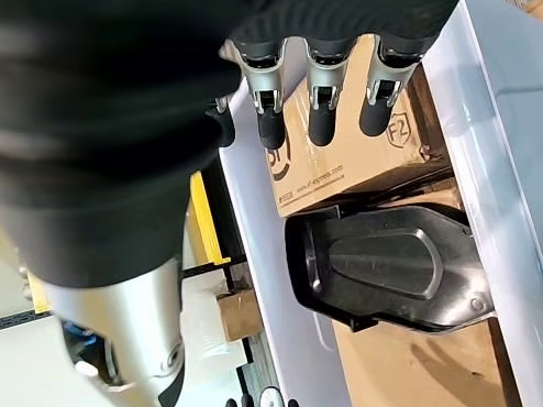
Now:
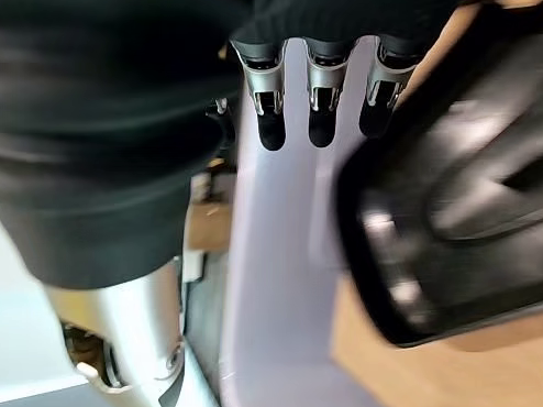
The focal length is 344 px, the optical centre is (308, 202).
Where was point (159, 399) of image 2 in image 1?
on the gripper
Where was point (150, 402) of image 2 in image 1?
on the gripper
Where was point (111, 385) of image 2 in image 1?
on the gripper
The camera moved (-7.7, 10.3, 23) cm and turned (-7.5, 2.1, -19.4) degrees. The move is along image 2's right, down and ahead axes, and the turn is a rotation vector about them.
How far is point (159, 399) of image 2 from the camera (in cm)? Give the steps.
Same point in image 1: it moves with the camera, so can't triangulate
Estimated depth ~ 10.6 cm
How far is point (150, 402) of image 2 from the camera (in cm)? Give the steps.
Same point in image 1: it moves with the camera, so can't triangulate
Estimated depth ~ 10.4 cm
